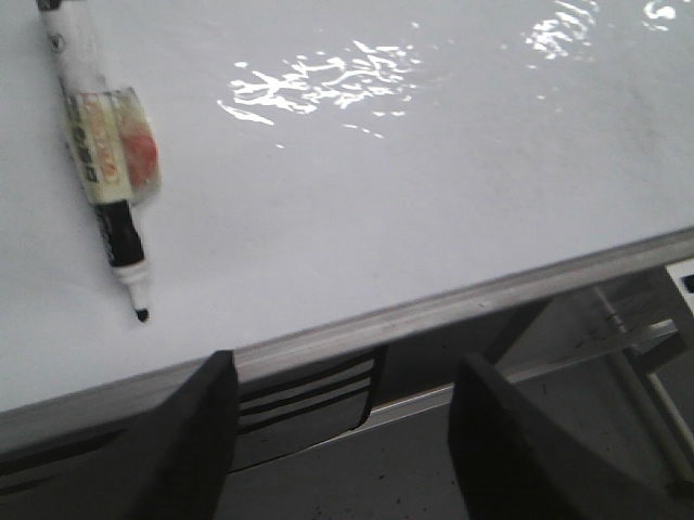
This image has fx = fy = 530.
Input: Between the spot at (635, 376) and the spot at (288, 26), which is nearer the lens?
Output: The spot at (288, 26).
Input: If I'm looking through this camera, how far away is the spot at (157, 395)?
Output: 25.4 centimetres.
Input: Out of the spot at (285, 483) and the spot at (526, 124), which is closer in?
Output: The spot at (526, 124).
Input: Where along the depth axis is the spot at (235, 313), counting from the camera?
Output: 25.4 centimetres.
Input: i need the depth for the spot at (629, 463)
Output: 107.2 centimetres.
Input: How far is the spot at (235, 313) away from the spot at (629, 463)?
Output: 110.2 centimetres.
